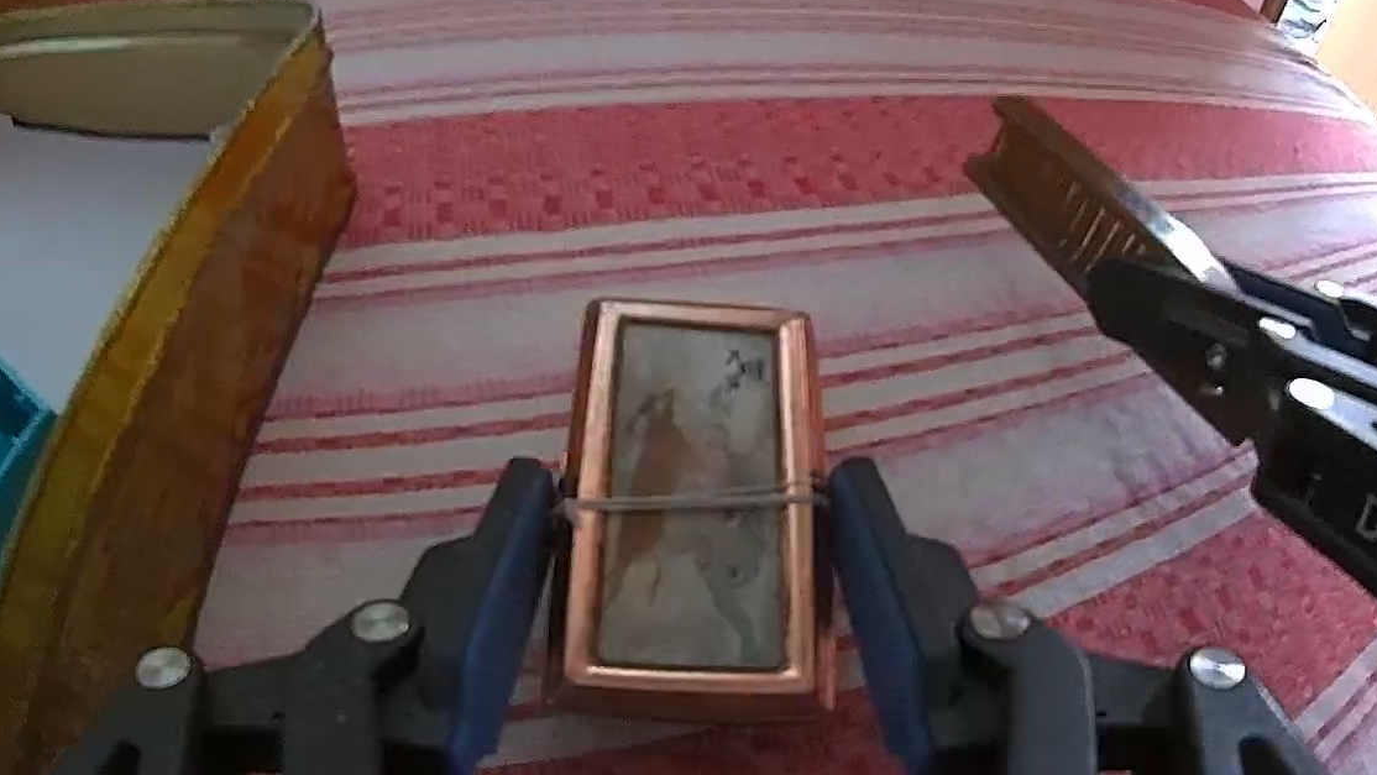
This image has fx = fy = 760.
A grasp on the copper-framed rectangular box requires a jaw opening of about 3.8 cm.
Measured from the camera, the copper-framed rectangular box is 11.4 cm away.
